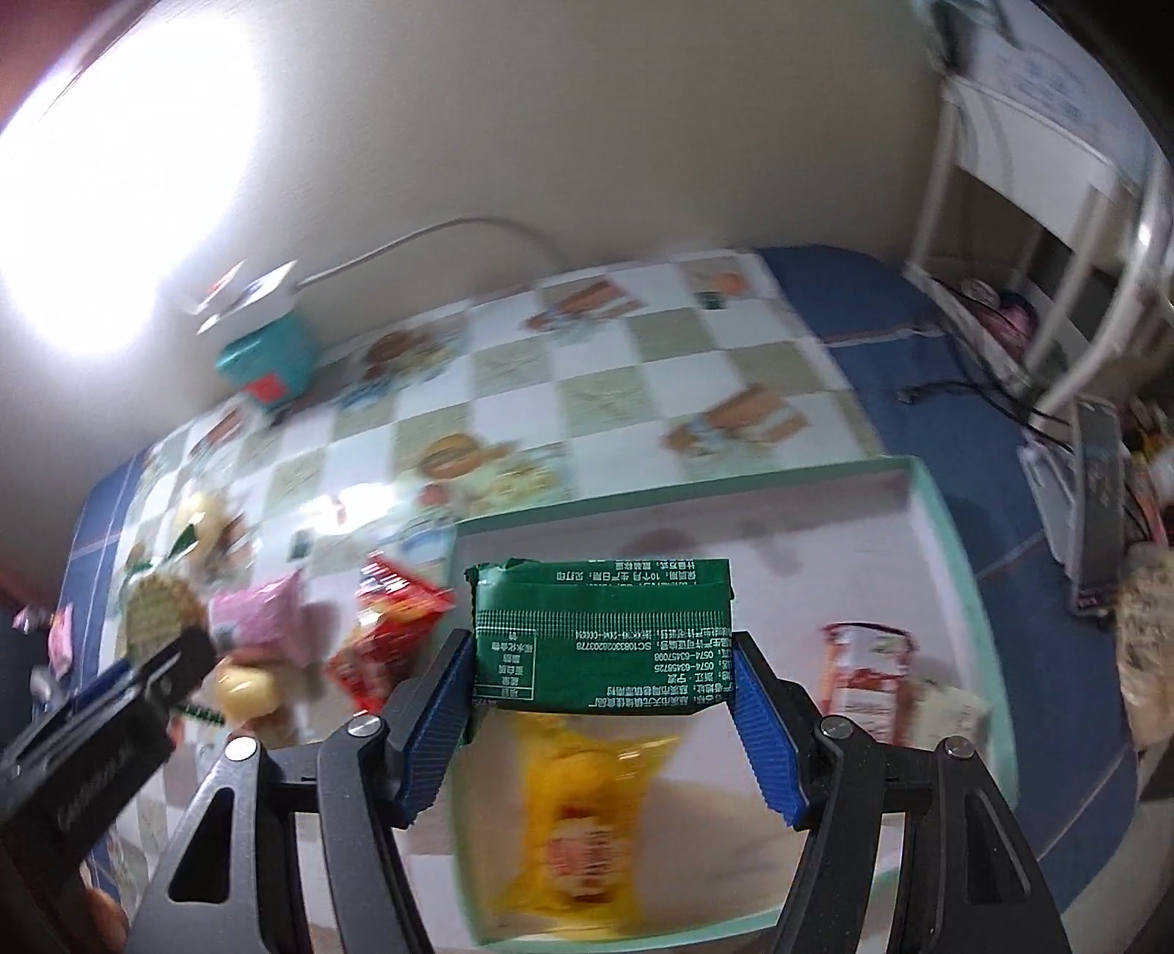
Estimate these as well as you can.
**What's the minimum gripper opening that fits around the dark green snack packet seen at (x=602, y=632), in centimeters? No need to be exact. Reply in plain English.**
The physical width of the dark green snack packet seen at (x=602, y=632) comes out to 4 centimeters.

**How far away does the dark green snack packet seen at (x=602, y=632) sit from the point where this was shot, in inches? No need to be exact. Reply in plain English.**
In this image, the depth of the dark green snack packet seen at (x=602, y=632) is roughly 4 inches.

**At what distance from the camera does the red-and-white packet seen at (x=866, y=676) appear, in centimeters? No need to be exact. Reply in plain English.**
The red-and-white packet seen at (x=866, y=676) is at a depth of 18 centimeters.

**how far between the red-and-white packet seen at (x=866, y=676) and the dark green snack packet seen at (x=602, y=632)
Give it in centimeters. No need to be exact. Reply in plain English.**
The segment joining the red-and-white packet seen at (x=866, y=676) and the dark green snack packet seen at (x=602, y=632) has a length of 16 centimeters.

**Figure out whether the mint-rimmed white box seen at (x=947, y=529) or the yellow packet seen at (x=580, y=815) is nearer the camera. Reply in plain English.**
Out of the yellow packet seen at (x=580, y=815) and the mint-rimmed white box seen at (x=947, y=529), closest to the camera is the yellow packet.

